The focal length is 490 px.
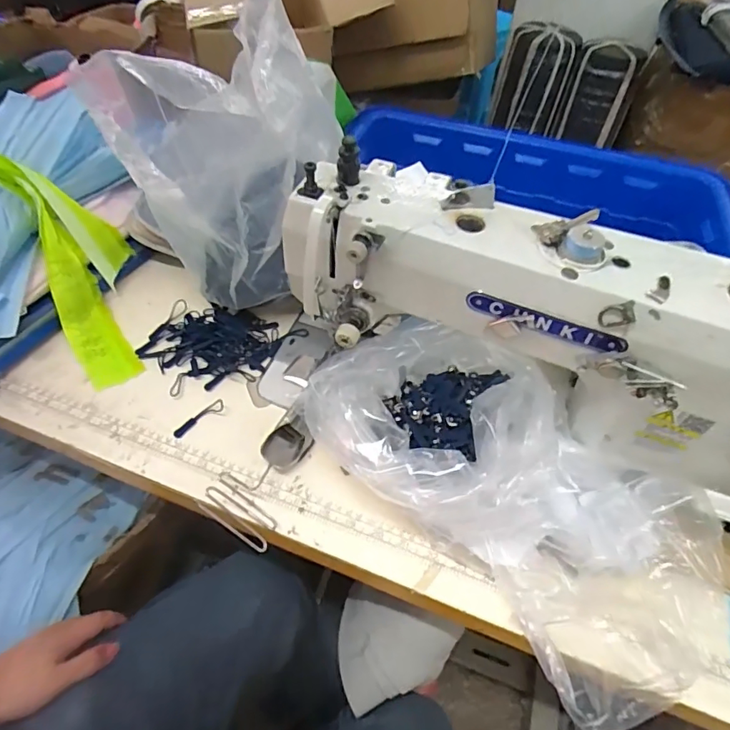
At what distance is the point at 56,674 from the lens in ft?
1.591

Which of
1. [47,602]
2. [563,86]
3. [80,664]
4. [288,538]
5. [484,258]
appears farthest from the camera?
[563,86]

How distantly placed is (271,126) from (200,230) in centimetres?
11.7

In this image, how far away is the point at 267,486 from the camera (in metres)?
0.466

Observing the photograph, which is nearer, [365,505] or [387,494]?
[387,494]

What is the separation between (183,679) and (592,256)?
554mm

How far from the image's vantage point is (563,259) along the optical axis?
14.12 inches

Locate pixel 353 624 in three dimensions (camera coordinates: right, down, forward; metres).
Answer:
(-0.013, 0.303, 0.589)

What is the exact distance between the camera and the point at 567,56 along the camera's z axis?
1317 mm

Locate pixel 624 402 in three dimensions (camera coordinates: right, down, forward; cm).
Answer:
(21.5, 3.1, 41.4)

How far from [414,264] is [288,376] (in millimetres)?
225

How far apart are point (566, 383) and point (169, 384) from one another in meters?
0.434

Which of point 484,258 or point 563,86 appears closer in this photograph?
point 484,258

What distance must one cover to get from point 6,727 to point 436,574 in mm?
424

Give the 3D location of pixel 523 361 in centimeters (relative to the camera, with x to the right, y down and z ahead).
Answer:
(13.5, -0.3, 42.1)

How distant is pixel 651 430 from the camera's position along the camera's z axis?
16.11 inches

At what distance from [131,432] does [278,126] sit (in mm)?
321

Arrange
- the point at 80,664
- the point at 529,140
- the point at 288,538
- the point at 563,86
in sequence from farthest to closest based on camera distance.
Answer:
1. the point at 563,86
2. the point at 529,140
3. the point at 80,664
4. the point at 288,538

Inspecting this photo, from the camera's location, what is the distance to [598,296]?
351 millimetres

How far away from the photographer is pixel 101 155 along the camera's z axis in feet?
1.867

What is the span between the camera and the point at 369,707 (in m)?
0.556

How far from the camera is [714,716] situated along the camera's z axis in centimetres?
38.5

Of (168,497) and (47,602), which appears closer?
(168,497)
